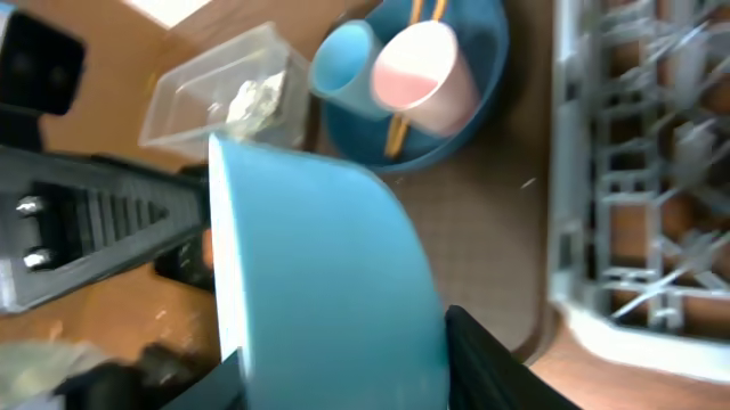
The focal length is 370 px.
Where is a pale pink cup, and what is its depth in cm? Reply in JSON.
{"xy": [412, 80], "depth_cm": 33.9}
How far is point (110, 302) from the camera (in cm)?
77.0
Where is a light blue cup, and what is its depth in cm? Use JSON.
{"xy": [348, 51], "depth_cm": 37.9}
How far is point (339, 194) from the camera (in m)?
0.088
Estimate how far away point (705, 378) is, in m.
0.197
